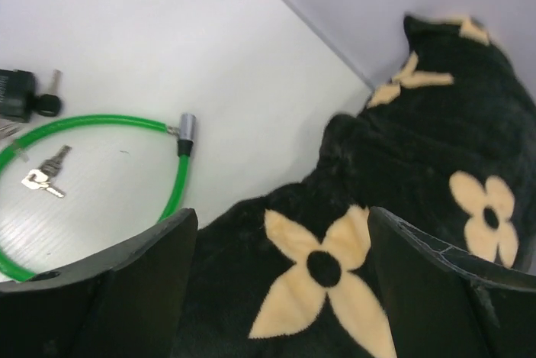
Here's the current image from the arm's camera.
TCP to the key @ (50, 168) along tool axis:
15.7 cm.
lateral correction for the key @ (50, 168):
Left 26.2 cm.
